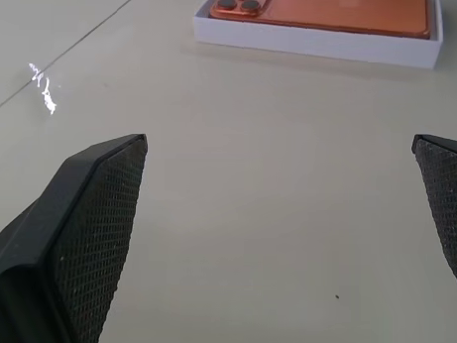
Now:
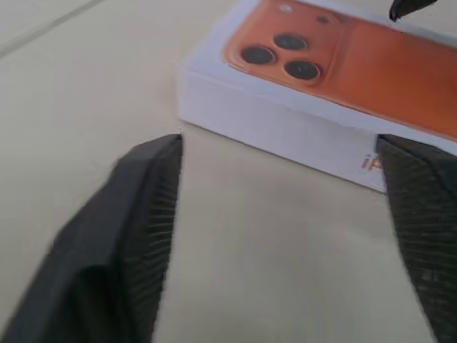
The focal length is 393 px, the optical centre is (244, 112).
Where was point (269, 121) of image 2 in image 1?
[244, 25]
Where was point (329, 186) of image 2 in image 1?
[285, 56]
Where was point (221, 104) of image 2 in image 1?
[217, 22]
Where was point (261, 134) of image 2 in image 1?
[243, 35]
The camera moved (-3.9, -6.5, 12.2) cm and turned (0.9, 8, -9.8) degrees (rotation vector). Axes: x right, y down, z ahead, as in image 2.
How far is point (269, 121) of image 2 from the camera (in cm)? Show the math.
In image 1: (244, 25)
Lens distortion: small
Without the rotation = (244, 25) rotated by (-0.9, -8, 9.8) degrees = (204, 27)
Shift in y = 27 - 121 = -94 px
Pixels from centre = 27 - 112 = -85 px
Depth = (focal length * move down - pixels from centre * move ahead) / shift = (393 * (-6.5) - (-85) * 12.2) / (-94) = (-2554.5 - (-1037)) / (-94) = -1517.5 / (-94) = 16.1 cm
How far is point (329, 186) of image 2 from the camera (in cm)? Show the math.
In image 1: (285, 56)
Lens distortion: small
Without the rotation = (285, 56) rotated by (-0.9, -8, 9.8) degrees = (239, 66)
Shift in y = 66 - 186 = -120 px
Pixels from centre = 66 - 112 = -46 px
Depth = (focal length * move down - pixels from centre * move ahead) / shift = (393 * (-6.5) - (-46) * 12.2) / (-120) = (-2554.5 - (-561.2)) / (-120) = -1993.3 / (-120) = 16.6 cm
